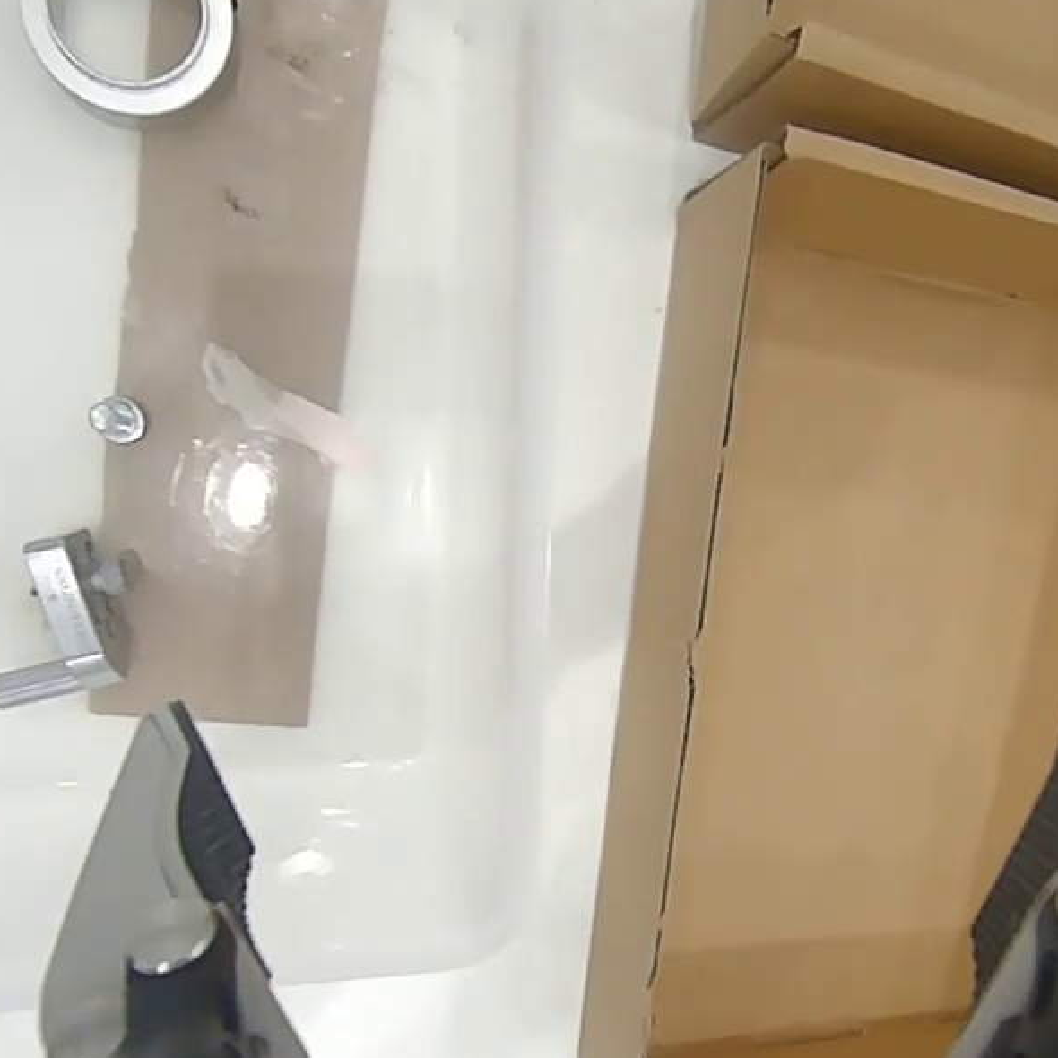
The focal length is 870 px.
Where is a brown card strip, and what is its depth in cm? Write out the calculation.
Position in the image: (248, 223)
Edge pixels: (124, 319), (345, 343)
Size in the image = sqrt((345 - 124)^2 + (343 - 319)^2) = 222 px
Real size ≈ 6.0 cm
Depth = focal length * real size / size in the image = 870 * 6.0 / 222 = 23.5 cm
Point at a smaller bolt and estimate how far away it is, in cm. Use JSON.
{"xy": [121, 420], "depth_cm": 22.5}
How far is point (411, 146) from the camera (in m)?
0.24
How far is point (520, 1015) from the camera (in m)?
0.32
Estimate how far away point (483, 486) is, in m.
0.27
